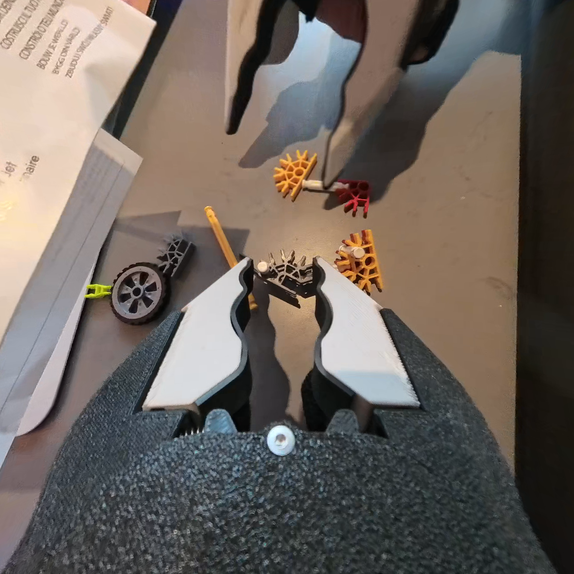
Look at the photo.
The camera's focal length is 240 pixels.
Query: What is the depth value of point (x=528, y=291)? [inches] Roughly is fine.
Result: about 5 in
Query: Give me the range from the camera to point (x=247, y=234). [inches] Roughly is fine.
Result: about 7 in
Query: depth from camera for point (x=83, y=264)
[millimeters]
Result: about 127 mm
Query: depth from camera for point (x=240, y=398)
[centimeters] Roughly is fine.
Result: about 7 cm
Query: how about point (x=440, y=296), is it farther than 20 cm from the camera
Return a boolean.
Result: false
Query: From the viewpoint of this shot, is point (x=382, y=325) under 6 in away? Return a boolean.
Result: true
